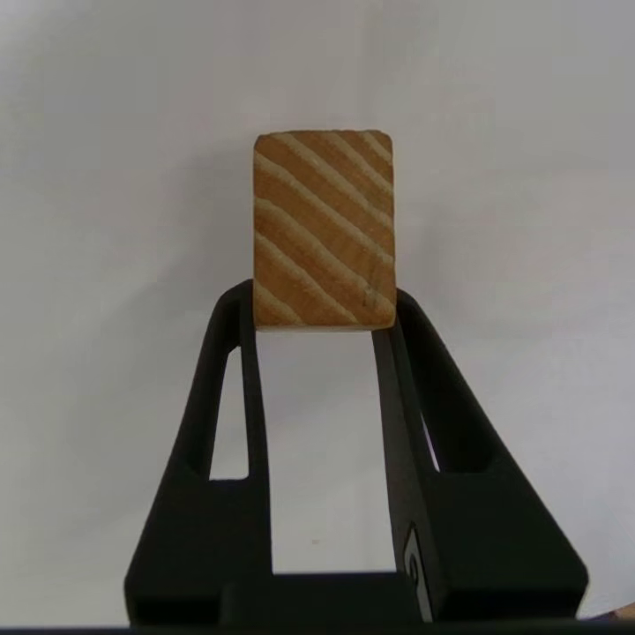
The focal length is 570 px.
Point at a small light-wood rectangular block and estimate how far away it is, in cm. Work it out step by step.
Location: (323, 168)
Opposite edges: (324, 130), (324, 329)
Apparent span = 329 − 130 = 199 px
Real span ≈ 3.4 cm
Distance = focal length × real span ÷ apparent span = 570 × 3.4 ÷ 199 = 9.7 cm
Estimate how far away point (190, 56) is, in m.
0.128
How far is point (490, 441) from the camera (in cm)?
8.1
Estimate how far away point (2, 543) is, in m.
0.236
